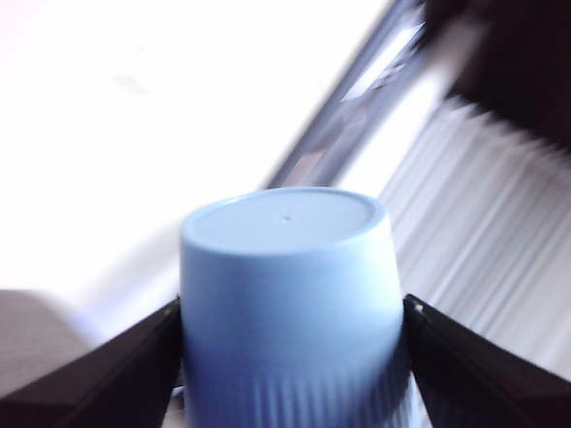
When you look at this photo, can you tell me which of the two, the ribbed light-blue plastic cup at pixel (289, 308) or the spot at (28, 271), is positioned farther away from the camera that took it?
The spot at (28, 271).

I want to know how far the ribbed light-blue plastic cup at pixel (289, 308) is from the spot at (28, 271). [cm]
91.3 centimetres.

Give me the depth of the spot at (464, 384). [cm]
9.3 centimetres.

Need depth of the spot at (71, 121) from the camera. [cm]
75.1 centimetres.

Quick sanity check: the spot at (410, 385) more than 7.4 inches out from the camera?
No.

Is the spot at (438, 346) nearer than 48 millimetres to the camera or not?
No.

